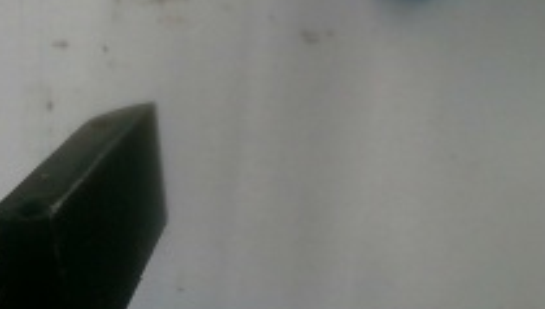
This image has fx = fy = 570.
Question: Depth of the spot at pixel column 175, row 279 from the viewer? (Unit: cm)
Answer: 29.8 cm

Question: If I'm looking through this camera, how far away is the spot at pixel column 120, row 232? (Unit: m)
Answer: 0.088 m

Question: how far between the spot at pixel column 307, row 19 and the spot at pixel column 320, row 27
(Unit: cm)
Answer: 0.7 cm

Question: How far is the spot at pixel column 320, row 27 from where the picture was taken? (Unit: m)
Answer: 0.268 m

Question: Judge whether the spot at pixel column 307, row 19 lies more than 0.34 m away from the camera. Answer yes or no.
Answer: no

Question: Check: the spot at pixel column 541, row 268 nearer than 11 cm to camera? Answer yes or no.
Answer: no

